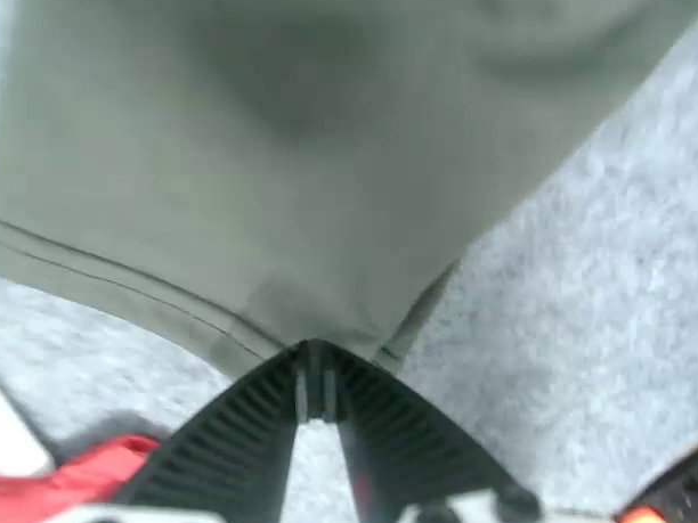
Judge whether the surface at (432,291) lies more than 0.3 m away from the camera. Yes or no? No.
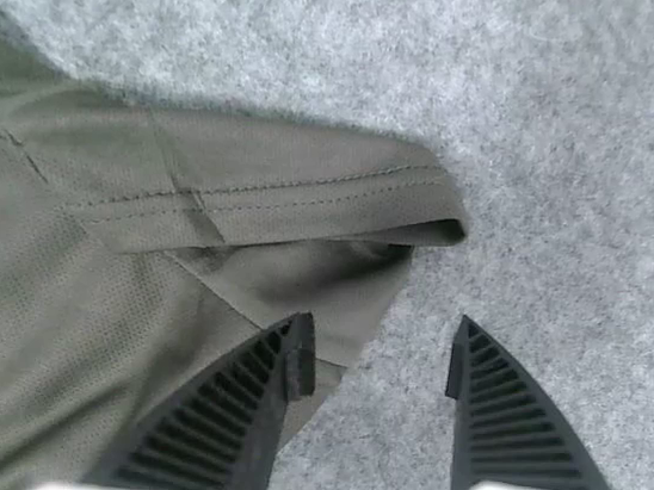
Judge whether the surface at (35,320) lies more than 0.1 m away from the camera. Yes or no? Yes.
